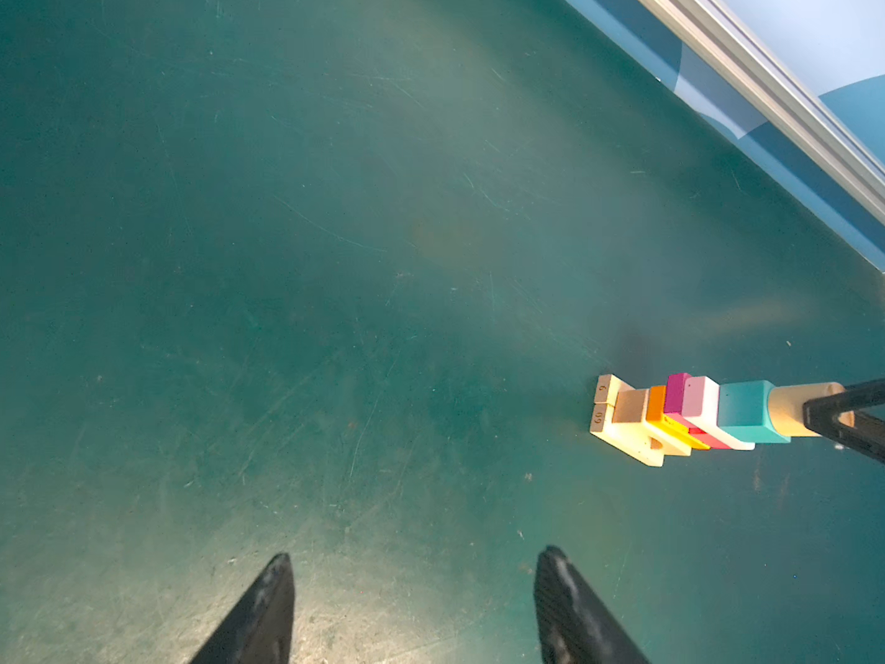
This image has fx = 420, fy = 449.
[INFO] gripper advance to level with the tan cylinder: 15 centimeters
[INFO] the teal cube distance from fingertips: 28 centimeters
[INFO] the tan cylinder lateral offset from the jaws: right: 23 centimeters
